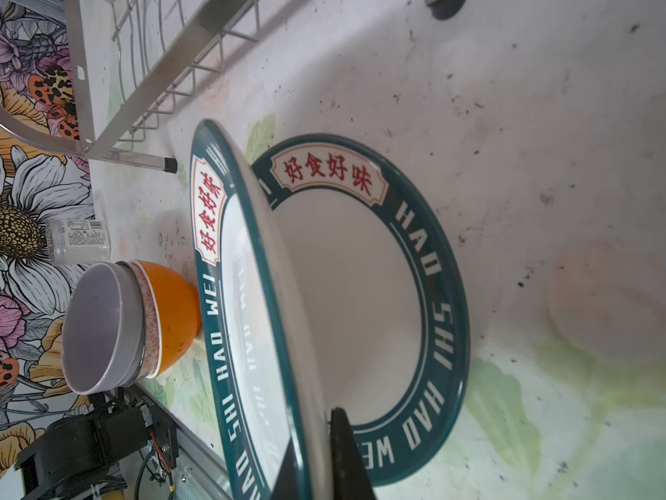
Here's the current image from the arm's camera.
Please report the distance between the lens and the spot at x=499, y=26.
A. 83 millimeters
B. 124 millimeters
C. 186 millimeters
B
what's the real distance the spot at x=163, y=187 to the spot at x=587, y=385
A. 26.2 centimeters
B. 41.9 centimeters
B
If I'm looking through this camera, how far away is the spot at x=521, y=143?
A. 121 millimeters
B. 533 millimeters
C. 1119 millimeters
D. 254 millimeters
A
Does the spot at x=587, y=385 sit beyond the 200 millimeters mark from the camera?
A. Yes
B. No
B
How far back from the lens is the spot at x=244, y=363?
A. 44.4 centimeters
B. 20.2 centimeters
B
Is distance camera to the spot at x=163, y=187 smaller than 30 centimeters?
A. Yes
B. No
B
